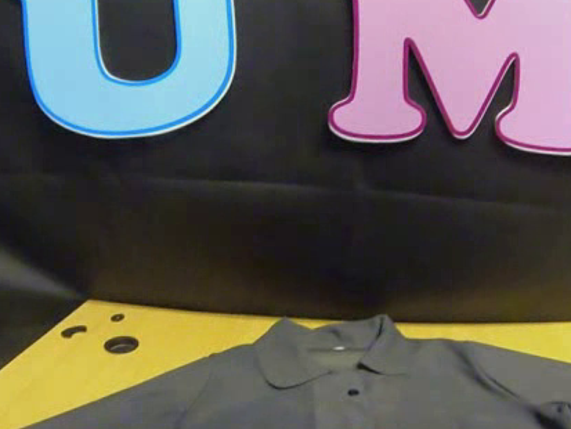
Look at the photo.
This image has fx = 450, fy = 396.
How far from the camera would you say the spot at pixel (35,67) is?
501 millimetres
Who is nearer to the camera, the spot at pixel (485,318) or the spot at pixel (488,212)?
the spot at pixel (488,212)
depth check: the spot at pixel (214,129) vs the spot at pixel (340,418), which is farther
the spot at pixel (214,129)
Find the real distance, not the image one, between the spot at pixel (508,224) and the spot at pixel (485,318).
189 millimetres
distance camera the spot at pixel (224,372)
520 millimetres
